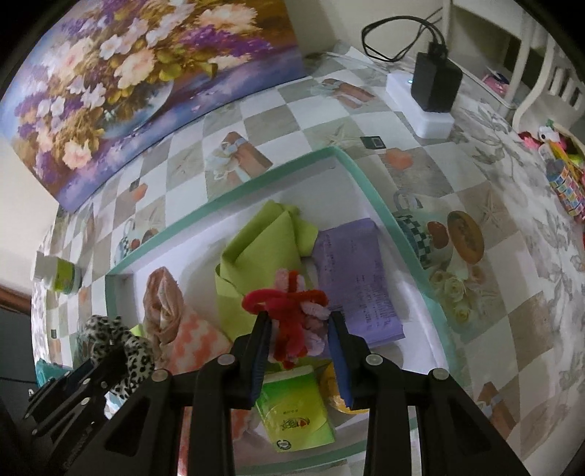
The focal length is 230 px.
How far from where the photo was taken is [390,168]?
0.655 feet

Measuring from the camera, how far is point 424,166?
0.196 m

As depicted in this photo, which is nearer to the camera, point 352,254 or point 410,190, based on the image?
point 352,254

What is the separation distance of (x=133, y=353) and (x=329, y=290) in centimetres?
15.1

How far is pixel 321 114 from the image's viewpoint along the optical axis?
23.4 centimetres

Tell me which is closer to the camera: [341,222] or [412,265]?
[412,265]

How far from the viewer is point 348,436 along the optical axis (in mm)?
134

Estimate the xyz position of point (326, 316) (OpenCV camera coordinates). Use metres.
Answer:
(0.016, 0.031, 0.114)

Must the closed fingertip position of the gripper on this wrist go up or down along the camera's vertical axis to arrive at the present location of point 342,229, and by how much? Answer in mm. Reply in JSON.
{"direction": "up", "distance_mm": 59}

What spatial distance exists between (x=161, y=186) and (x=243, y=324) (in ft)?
0.740

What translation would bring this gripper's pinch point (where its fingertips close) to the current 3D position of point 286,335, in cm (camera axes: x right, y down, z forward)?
(-0.6, 0.4, -1.8)

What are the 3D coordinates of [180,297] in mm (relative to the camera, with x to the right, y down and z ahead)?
(-92, 31, 160)

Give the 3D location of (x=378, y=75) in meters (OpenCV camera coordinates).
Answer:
(0.131, -0.290, 0.252)

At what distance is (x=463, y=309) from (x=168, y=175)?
14.72 inches

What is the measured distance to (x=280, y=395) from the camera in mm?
131

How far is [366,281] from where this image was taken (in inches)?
6.10

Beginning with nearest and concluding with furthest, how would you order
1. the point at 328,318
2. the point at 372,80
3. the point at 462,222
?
1. the point at 328,318
2. the point at 462,222
3. the point at 372,80

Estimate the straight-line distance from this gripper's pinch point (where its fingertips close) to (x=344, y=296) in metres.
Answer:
0.040

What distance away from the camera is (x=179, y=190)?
0.243m

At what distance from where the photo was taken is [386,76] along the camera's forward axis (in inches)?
9.81

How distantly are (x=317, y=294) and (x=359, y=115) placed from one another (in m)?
0.229

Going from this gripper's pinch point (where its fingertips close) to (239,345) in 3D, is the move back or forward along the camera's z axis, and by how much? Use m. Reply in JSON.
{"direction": "back", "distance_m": 0.039}

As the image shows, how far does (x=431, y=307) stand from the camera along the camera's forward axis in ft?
0.429

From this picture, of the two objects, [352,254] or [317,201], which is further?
[317,201]

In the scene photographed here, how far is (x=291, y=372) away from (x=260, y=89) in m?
0.381

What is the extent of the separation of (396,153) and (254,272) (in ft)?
0.615

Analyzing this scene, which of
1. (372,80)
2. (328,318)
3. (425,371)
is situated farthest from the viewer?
(372,80)
